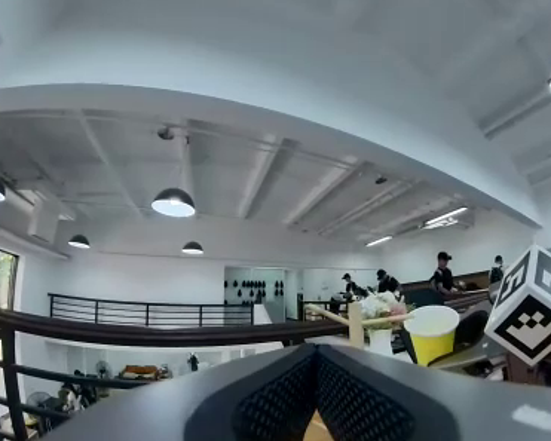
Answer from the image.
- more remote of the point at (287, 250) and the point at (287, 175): the point at (287, 250)
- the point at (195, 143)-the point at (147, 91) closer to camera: the point at (147, 91)
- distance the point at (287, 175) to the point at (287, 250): 279 cm
